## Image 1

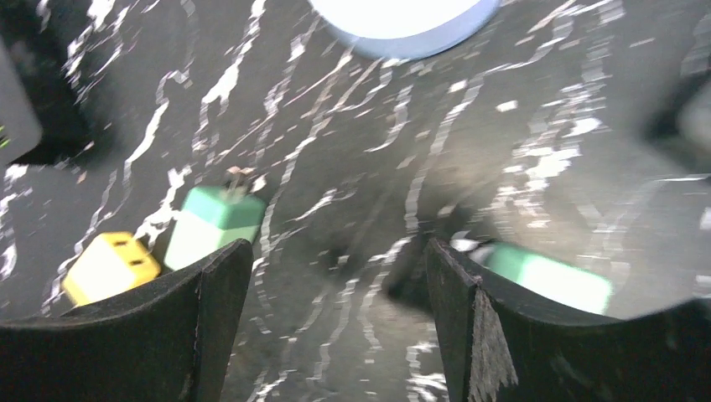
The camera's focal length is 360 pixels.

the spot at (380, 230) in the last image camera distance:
8.0 in
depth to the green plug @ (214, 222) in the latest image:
7.3 in
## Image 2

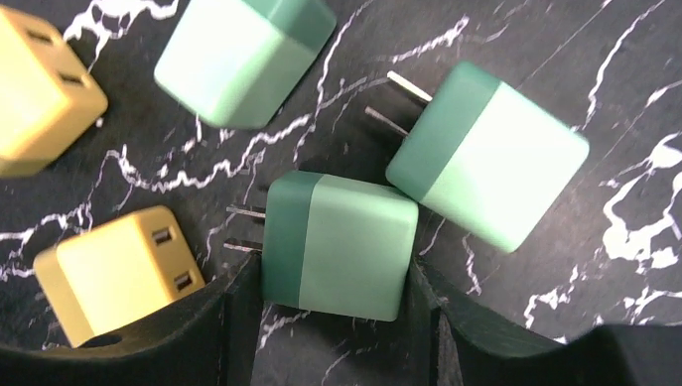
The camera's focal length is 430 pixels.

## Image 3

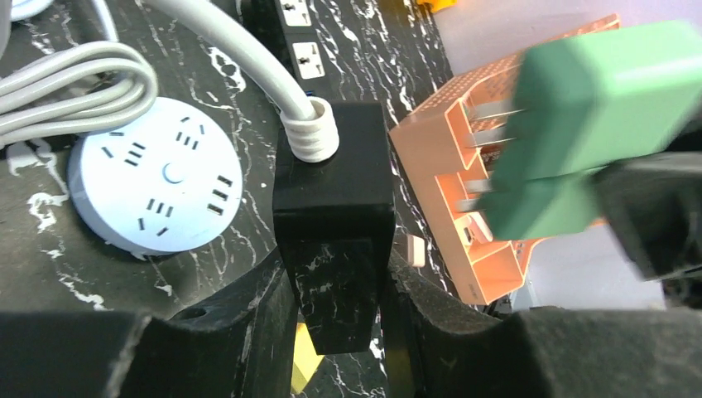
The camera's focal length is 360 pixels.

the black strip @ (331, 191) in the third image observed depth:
3.8 in
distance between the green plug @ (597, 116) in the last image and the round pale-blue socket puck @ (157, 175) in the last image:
9.4 in
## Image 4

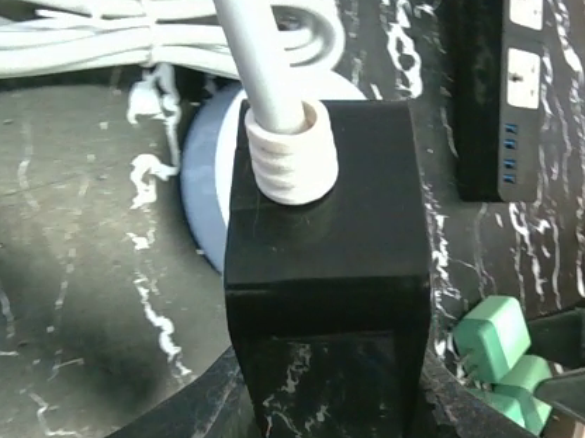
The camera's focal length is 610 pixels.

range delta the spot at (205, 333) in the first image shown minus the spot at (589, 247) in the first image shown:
-2.8 in
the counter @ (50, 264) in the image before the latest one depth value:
8.3 in
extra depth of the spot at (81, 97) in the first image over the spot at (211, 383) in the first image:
6.2 in
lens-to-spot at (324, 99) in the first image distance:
8.3 in
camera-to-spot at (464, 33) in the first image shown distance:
7.1 in
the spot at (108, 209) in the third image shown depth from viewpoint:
8.4 in
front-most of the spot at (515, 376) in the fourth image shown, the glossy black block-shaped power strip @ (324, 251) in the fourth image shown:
the glossy black block-shaped power strip @ (324, 251) in the fourth image shown
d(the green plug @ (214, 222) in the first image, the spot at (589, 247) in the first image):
7.3 in
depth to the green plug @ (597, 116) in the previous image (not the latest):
4.0 in
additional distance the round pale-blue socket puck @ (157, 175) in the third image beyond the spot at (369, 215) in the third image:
5.6 in
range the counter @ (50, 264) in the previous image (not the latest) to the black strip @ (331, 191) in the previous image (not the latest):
8.3 in
